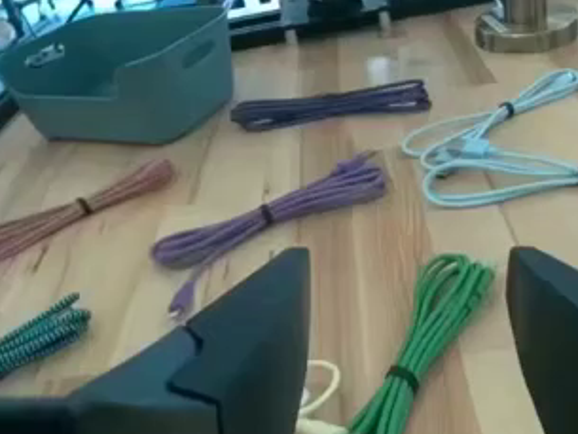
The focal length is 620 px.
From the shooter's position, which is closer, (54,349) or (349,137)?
(54,349)

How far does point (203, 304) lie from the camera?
1.143ft

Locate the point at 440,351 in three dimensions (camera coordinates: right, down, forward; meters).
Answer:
(0.069, 0.061, 0.277)

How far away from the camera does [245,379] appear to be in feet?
0.226

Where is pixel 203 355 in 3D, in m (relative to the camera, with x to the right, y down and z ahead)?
(-0.009, 0.015, 0.069)

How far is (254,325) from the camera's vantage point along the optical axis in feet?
0.252

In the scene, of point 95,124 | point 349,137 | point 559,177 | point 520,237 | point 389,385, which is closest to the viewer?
point 389,385

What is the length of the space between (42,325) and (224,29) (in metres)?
0.307

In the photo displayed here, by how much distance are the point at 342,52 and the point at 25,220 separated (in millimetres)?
342

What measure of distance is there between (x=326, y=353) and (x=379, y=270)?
61mm

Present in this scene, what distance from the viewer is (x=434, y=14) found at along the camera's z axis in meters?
0.664

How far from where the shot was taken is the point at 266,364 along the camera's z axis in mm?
77

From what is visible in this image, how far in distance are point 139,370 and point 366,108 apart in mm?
453

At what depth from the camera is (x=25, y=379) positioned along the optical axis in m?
0.335

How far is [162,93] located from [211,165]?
0.257 feet

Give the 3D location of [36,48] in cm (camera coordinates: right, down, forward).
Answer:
(-24.4, -16.5, 61.6)

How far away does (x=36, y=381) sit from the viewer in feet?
1.086

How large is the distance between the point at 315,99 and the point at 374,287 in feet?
0.805

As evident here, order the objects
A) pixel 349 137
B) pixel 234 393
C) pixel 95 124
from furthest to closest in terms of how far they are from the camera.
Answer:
pixel 95 124, pixel 349 137, pixel 234 393

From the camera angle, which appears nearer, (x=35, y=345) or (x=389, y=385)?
(x=389, y=385)

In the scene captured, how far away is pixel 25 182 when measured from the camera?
53.7 cm

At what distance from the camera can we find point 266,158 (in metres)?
0.473

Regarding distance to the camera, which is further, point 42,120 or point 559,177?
point 42,120
